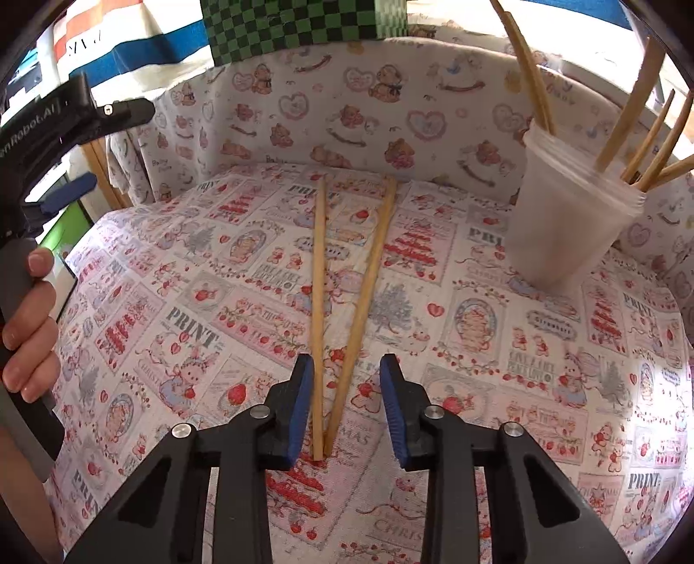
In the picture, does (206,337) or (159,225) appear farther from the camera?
(159,225)

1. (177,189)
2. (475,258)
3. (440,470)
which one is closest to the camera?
(440,470)

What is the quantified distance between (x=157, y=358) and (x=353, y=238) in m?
0.167

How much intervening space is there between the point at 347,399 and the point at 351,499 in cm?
5.1

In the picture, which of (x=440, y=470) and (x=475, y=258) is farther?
(x=475, y=258)

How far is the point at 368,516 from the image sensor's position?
8.9 cm

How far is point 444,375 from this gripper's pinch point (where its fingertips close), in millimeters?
51

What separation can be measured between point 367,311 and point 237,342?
3.16 inches

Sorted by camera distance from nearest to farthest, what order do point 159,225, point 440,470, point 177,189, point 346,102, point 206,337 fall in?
point 440,470 → point 206,337 → point 346,102 → point 159,225 → point 177,189

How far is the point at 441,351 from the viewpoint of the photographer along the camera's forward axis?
0.139 m

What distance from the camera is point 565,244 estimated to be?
125 millimetres

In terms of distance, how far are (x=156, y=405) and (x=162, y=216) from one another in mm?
267

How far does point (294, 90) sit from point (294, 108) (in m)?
0.022

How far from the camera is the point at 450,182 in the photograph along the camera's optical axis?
0.233 m

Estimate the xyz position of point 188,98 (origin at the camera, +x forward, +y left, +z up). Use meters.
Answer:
(0.236, 0.212, 0.259)

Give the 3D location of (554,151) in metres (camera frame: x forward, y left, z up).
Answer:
(0.097, -0.113, 0.077)

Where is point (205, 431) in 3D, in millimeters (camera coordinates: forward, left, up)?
(69, 46, -45)

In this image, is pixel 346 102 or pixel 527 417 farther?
pixel 346 102

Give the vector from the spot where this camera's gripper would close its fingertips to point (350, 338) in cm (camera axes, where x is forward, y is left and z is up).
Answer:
(1.8, -0.1, 1.1)

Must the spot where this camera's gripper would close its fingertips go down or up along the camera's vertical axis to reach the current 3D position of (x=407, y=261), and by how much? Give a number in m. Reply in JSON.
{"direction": "up", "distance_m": 0.058}

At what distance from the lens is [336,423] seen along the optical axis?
4.67 inches

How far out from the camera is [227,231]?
21.7 centimetres

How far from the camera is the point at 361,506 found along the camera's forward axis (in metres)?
0.092

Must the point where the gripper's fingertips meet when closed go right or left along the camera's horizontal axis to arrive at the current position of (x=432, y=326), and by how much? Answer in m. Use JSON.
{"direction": "right", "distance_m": 0.049}

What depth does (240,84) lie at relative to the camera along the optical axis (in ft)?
0.688

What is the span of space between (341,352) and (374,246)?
0.084m

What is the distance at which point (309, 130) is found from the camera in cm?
24.1
